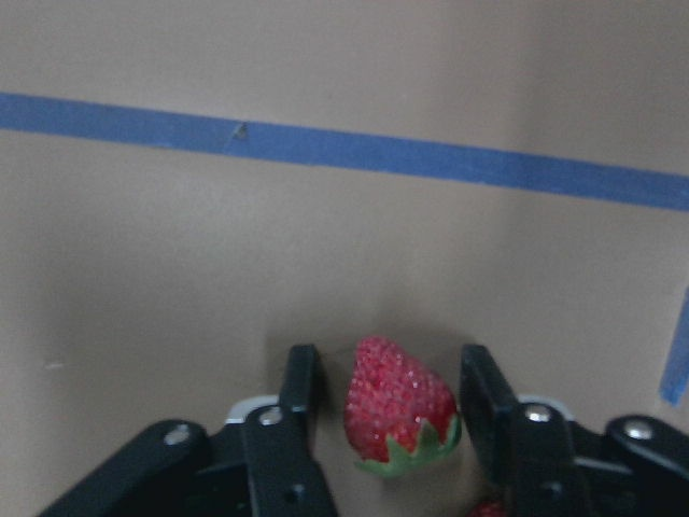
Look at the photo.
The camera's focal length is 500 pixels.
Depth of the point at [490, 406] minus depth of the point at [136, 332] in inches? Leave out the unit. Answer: -1.1
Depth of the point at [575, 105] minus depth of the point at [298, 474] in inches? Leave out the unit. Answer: 1.7
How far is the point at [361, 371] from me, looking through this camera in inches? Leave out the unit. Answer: 5.4
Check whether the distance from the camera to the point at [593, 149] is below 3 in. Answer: No
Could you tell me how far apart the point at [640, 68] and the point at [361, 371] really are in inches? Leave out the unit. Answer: 4.3
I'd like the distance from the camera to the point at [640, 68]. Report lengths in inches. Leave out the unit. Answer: 5.3
